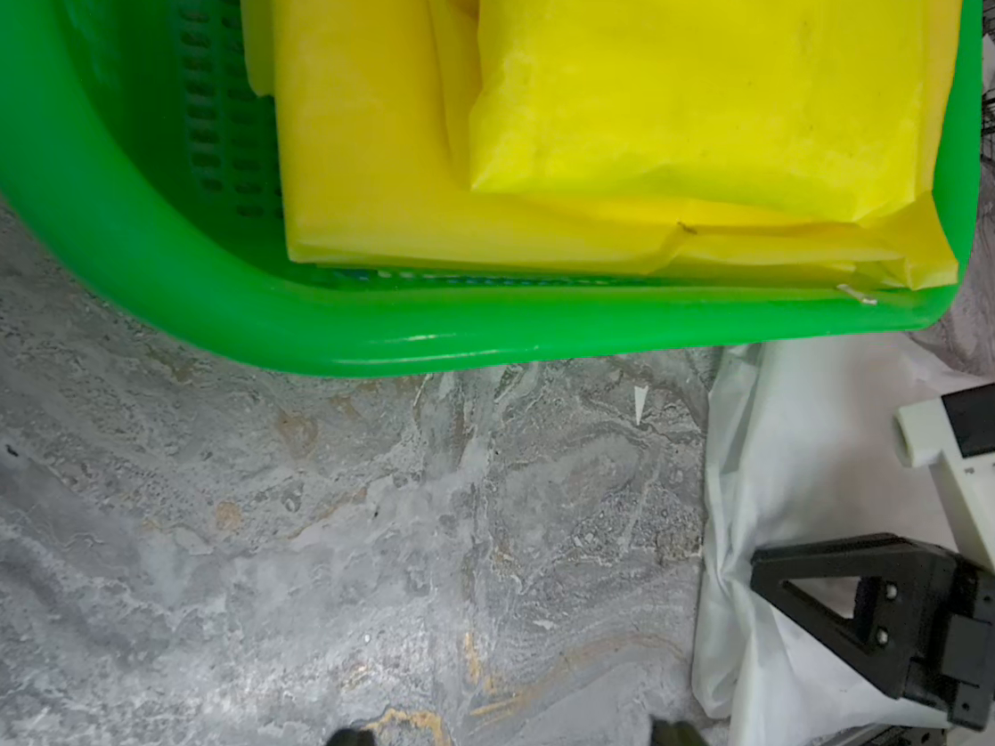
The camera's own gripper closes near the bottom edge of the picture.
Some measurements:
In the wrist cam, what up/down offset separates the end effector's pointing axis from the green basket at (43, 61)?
90 millimetres up
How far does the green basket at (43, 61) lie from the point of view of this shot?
89 millimetres
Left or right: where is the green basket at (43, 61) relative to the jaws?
left
